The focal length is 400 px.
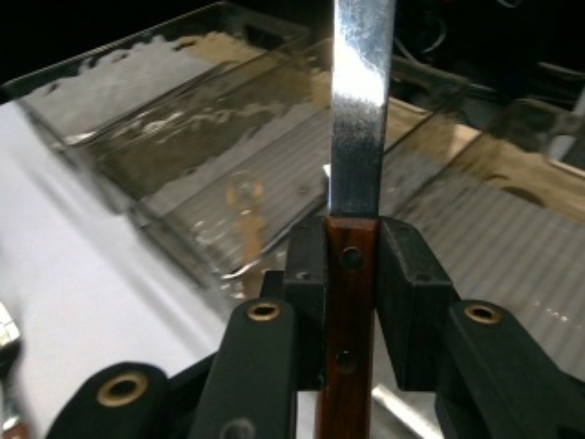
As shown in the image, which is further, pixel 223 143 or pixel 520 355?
pixel 223 143

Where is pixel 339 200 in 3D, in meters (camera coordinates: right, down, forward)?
(0.012, -0.005, 0.097)

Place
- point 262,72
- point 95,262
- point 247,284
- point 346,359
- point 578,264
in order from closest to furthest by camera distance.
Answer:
point 346,359
point 247,284
point 578,264
point 95,262
point 262,72

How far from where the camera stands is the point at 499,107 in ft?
5.003

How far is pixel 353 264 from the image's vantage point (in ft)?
0.309

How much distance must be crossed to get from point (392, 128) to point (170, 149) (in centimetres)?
21.6

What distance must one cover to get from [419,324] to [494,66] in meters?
1.703

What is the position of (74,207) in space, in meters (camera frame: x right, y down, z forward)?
(-0.198, -0.011, 0.370)

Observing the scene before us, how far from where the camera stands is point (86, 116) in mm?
444

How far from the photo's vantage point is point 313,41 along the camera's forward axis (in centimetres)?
42.1

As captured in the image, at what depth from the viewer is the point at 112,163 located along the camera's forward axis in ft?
0.962

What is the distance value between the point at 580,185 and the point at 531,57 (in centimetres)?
120.1

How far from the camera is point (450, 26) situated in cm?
156.0

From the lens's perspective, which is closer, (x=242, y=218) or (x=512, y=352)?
(x=512, y=352)

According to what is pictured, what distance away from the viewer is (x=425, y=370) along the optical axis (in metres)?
0.072

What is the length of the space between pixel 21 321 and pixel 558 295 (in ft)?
1.242

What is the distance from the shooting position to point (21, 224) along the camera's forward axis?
36.2 centimetres

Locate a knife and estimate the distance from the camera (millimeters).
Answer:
(361,117), 91 millimeters
